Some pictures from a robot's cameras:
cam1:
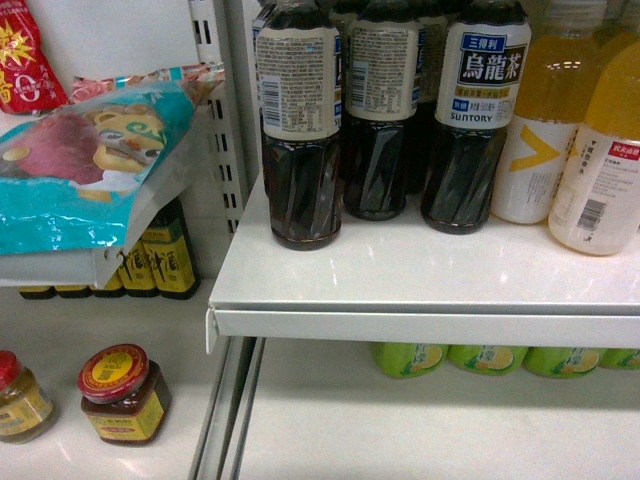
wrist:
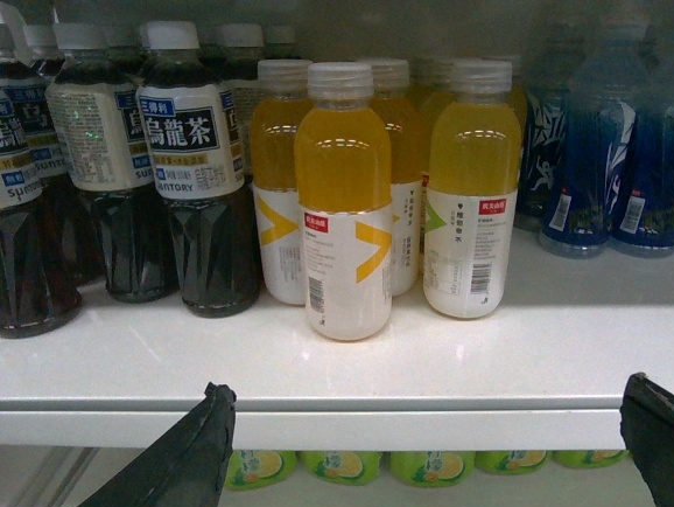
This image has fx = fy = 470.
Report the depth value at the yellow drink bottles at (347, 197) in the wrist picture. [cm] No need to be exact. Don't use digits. twenty-nine centimetres
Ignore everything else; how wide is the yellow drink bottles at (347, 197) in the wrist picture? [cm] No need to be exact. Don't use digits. six centimetres
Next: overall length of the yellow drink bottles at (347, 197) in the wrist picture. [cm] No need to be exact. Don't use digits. eighteen centimetres
